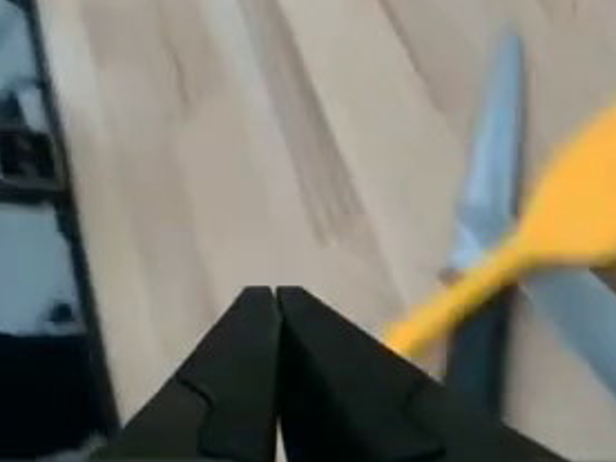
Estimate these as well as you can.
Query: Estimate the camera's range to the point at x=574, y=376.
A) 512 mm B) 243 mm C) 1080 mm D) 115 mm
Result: B
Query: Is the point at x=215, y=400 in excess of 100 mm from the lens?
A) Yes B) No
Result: B
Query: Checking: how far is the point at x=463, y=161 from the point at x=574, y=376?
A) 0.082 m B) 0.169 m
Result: A
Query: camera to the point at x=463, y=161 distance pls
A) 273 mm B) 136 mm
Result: A
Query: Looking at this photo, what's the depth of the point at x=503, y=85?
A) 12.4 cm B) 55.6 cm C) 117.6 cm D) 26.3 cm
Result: D
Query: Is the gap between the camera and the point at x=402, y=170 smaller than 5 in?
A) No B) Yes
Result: A
